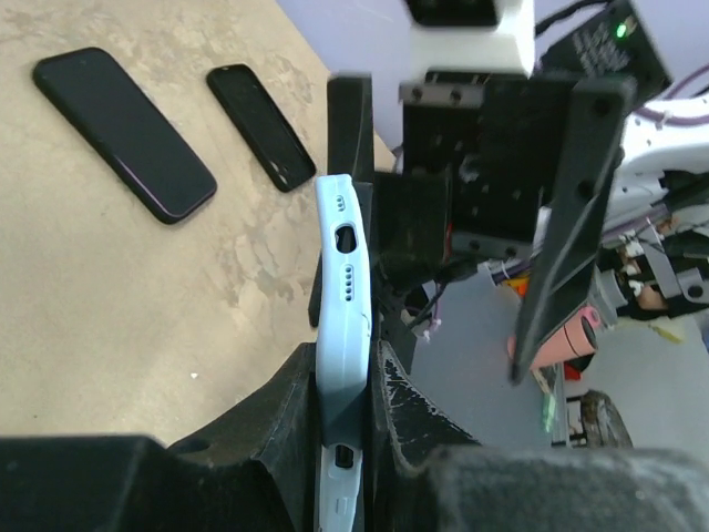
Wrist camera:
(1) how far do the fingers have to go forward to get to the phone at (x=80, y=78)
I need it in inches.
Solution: 10.9
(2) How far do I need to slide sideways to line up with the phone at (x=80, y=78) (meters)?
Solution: left: 0.220
